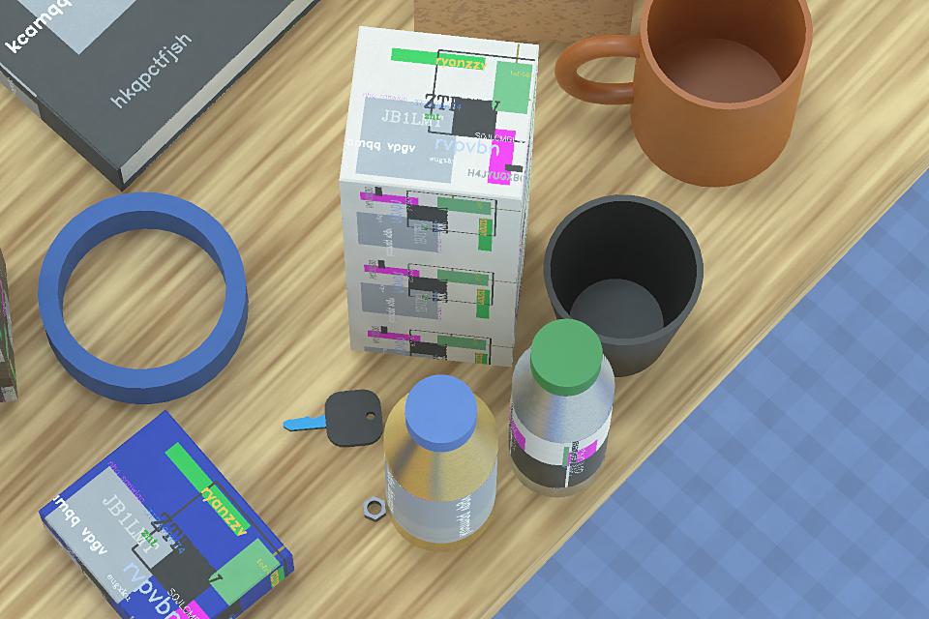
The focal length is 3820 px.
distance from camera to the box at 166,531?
1.68 m.

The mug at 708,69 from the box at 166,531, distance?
0.34 m.

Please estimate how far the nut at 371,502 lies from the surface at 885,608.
0.79 m.

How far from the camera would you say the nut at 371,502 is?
1.71 m.

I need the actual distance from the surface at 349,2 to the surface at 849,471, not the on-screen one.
0.77 m.

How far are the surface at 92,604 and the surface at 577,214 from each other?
0.28 m.

